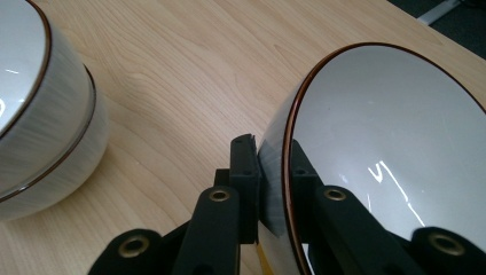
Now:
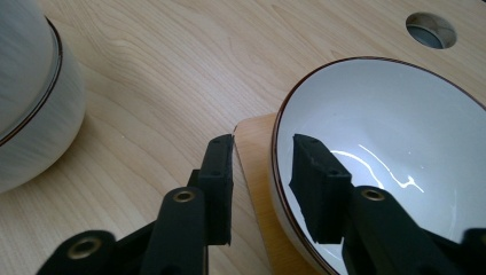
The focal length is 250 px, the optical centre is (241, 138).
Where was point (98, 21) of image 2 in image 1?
[118, 55]
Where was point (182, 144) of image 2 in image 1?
[190, 172]
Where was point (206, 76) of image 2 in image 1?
[214, 109]
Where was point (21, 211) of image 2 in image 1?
[45, 228]
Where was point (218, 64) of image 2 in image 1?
[224, 98]
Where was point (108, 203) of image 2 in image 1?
[122, 224]
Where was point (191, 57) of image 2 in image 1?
[201, 91]
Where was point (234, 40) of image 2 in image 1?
[239, 76]
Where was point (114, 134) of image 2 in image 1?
[129, 160]
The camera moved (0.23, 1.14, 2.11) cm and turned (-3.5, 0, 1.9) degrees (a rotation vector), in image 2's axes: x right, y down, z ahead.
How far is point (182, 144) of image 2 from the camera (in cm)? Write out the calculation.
In image 1: (190, 172)
Lens distortion: small
With the camera's turn undone = (190, 172) rotated by (3.5, 0, -1.9) degrees = (191, 158)
Disparity in y = 158 - 144 = 14 px
Pixels from centre = 158 - 138 = 20 px
Depth = (focal length * move down - pixels from centre * move ahead) / disparity = (250 * 1.14 - 20 * 2.11) / 14 = (285 - 42.2) / 14 = 242.8 / 14 = 17.3 cm
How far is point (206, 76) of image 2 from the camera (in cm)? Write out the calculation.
In image 1: (214, 109)
Lens distortion: small
With the camera's turn undone = (214, 109) rotated by (3.5, 0, -1.9) degrees = (213, 94)
Disparity in y = 94 - 76 = 18 px
Pixels from centre = 94 - 138 = -44 px
Depth = (focal length * move down - pixels from centre * move ahead) / disparity = (250 * 1.14 - (-44) * 2.11) / 18 = (285 - (-92.84)) / 18 = 377.84 / 18 = 21.0 cm
